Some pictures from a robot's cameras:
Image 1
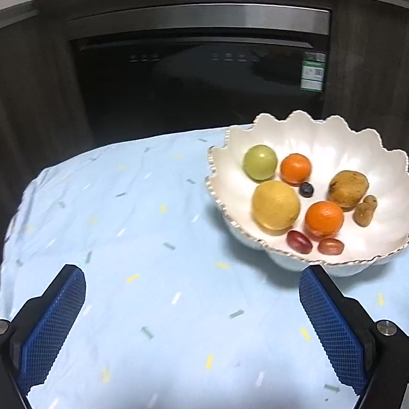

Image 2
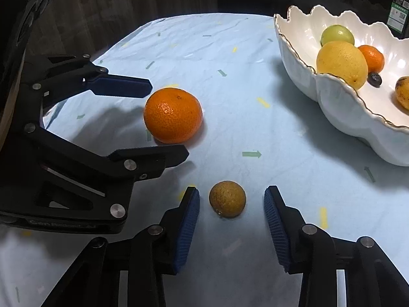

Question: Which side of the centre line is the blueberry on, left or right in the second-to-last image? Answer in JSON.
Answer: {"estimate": "right"}

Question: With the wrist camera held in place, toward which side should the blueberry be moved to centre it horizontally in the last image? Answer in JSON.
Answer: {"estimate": "left"}

